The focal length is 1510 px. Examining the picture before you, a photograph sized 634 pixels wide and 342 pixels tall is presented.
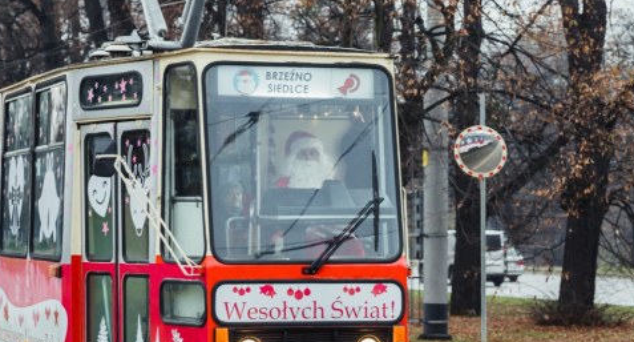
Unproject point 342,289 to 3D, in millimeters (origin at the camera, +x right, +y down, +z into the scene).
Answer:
(158, 742, 9479)

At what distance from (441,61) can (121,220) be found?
1214 cm

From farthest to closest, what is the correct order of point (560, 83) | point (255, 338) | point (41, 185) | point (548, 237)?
1. point (548, 237)
2. point (560, 83)
3. point (41, 185)
4. point (255, 338)

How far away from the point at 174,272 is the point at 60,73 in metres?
2.25

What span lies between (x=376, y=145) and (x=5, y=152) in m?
4.26

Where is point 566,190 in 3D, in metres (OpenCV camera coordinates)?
(4.09, 0.33, 24.79)

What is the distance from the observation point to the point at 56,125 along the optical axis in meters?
11.2

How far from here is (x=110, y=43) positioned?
11.7 metres

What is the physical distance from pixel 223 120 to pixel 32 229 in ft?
9.32

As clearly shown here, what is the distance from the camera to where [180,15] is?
3082 cm

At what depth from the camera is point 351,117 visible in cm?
986

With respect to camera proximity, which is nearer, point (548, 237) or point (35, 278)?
point (35, 278)

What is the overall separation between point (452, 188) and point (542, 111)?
9.23 ft

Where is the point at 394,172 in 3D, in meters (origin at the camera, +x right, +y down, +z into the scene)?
(0.50, 0.01, 9.88)

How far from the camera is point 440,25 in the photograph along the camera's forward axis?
71.6 feet

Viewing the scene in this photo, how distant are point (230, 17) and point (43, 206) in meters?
16.5

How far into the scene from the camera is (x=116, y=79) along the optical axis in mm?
10333

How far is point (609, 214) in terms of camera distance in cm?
3069

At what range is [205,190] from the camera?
30.8ft

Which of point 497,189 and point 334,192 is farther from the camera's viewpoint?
point 497,189

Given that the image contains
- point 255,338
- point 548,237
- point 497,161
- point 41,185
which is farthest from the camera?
point 548,237

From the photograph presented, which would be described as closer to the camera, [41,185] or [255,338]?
[255,338]

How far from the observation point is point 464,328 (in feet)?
82.8
